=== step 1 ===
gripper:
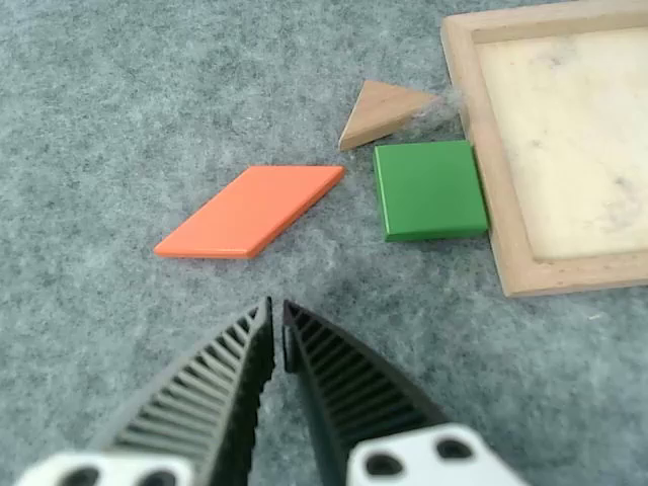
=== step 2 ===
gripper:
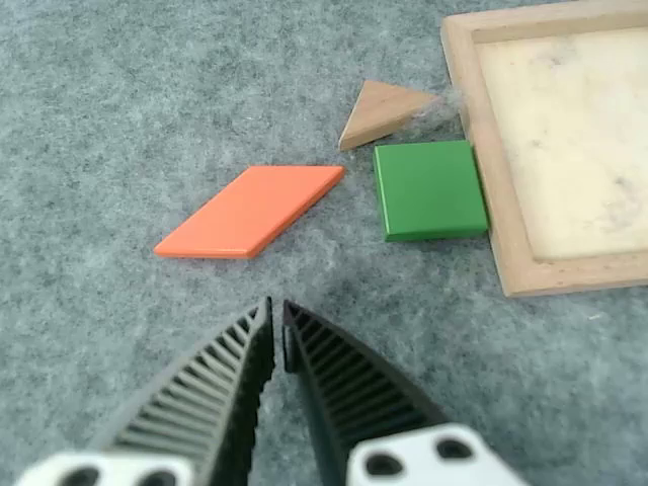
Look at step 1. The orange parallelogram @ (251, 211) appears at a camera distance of 0.158 m.
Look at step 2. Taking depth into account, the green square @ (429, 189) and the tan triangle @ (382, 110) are 0.039 m apart.
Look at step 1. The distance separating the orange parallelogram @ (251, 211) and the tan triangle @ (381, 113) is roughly 0.062 m.
